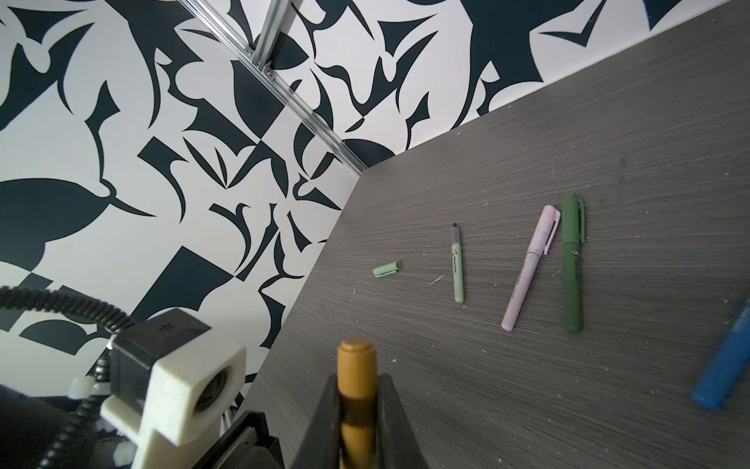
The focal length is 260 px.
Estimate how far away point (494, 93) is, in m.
0.502
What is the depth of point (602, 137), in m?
0.298
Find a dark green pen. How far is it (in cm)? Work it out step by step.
Pixel: (574, 233)
Edges: (572, 194), (575, 332)
Size in the image = sqrt((575 - 572)^2 + (332 - 194)^2) = 138 px
True size ≈ 13.5 cm
Distance from the camera = focal length * true size / size in the image = 260 * 13.5 / 138 = 25.4 cm
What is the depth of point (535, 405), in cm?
21.6
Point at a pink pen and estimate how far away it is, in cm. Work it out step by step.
Pixel: (548, 223)
Edges: (507, 330), (554, 207)
Size in the image = sqrt((554 - 507)^2 + (330 - 207)^2) = 132 px
True size ≈ 13.6 cm
Distance from the camera = focal length * true size / size in the image = 260 * 13.6 / 132 = 26.8 cm
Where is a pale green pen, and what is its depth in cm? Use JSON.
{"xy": [457, 233], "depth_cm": 37.5}
